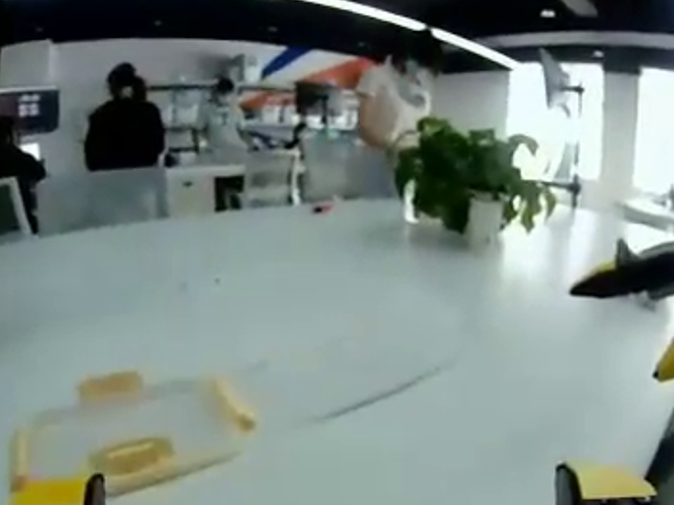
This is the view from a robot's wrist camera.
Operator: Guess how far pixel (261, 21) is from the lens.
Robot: around 471.0 cm
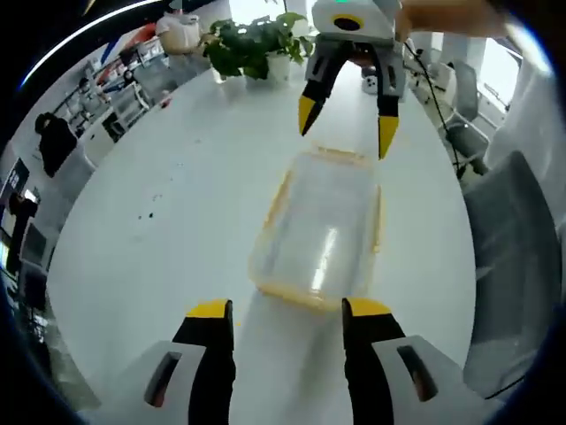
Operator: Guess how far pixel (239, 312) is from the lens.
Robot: around 19.8 cm
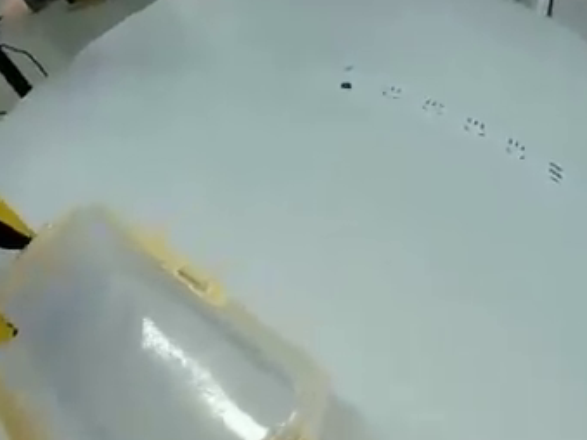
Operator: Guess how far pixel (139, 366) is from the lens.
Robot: around 19.6 cm
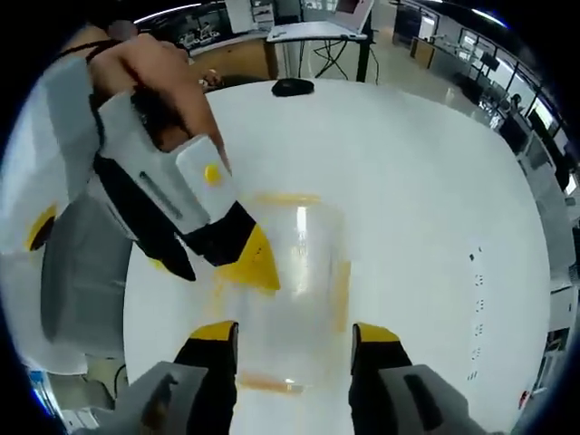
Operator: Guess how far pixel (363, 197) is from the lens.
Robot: around 25.8 cm
